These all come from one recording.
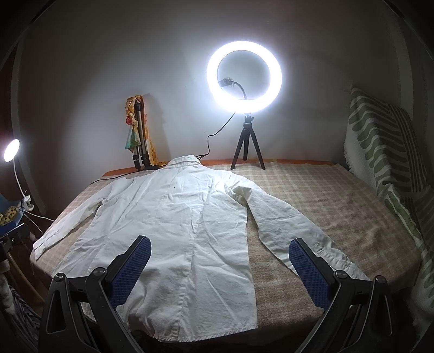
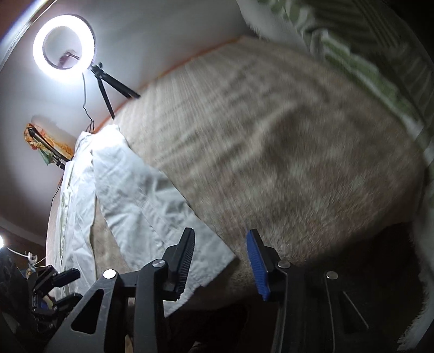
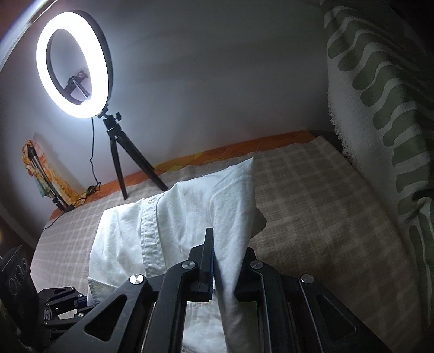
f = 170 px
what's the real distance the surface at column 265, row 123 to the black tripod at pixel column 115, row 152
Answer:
41.4 cm.
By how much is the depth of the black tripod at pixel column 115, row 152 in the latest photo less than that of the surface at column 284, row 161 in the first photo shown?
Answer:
34.3 cm.
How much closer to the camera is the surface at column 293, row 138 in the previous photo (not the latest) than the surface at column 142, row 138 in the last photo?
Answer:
26.0 cm.
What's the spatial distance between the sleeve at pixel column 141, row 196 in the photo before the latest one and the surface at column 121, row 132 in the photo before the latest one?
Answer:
26.2 cm.
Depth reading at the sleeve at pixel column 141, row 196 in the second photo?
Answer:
20.3 cm.
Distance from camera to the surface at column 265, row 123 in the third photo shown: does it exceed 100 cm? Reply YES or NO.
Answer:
NO.
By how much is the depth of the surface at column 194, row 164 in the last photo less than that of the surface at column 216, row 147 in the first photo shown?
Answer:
27.7 cm.
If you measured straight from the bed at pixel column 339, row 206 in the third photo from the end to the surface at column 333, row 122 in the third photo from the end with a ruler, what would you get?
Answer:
45.5 cm.
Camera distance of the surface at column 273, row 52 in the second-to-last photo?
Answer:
25.2 cm.
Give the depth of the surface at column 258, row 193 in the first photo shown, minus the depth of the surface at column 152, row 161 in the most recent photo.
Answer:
-8.2 cm.
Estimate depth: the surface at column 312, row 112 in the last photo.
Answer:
42.0 cm.
